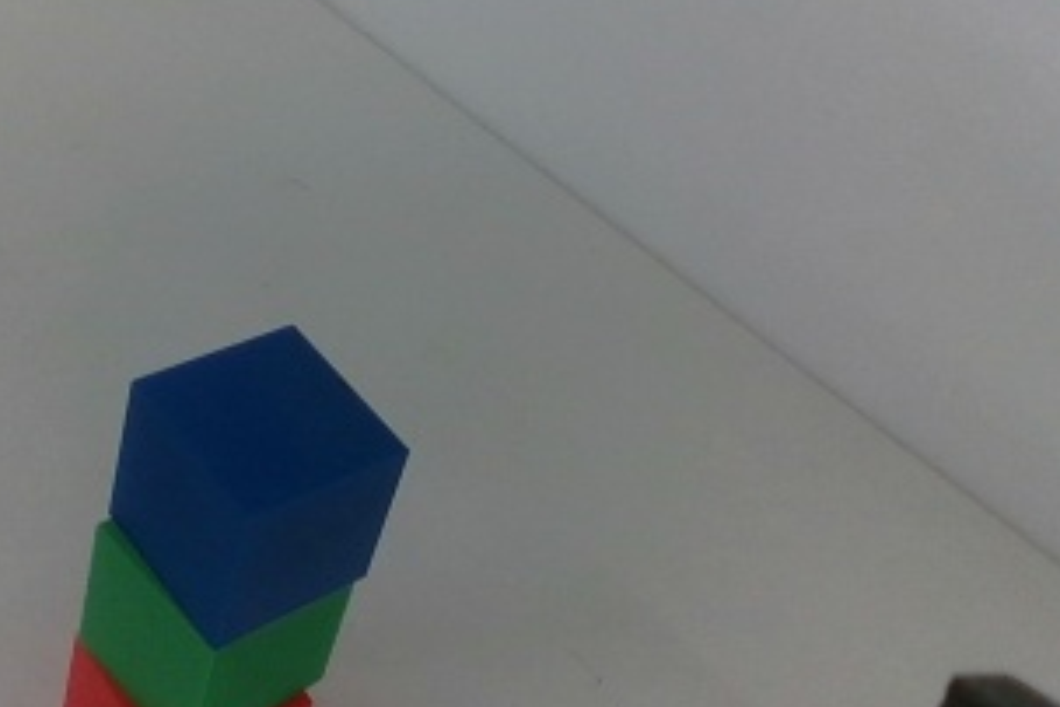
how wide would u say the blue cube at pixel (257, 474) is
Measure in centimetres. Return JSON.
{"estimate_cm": 6.8}
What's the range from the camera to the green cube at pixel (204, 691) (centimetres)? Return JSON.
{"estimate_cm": 40.5}
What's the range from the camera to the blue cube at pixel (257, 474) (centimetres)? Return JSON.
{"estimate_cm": 36.5}
